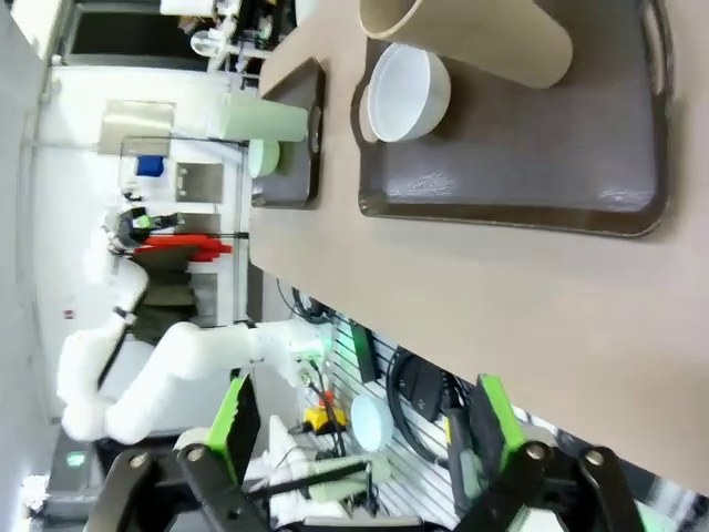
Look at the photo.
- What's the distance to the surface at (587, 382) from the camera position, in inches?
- 10.7 in
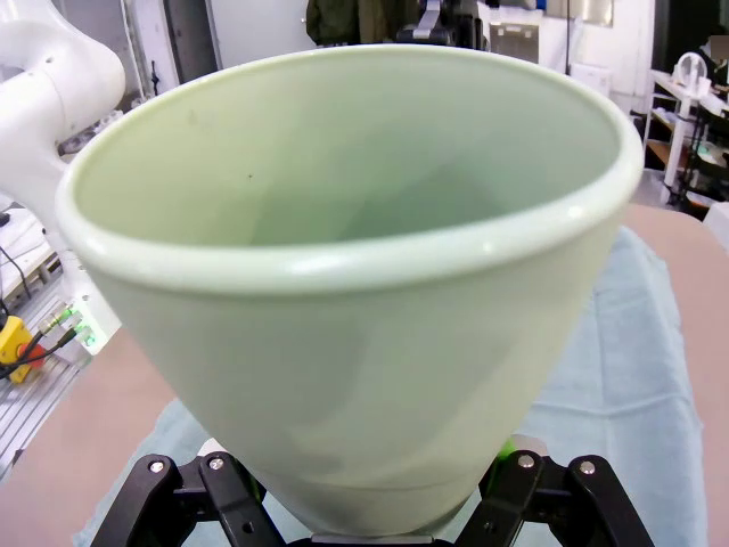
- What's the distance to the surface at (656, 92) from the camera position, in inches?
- 85.3 in
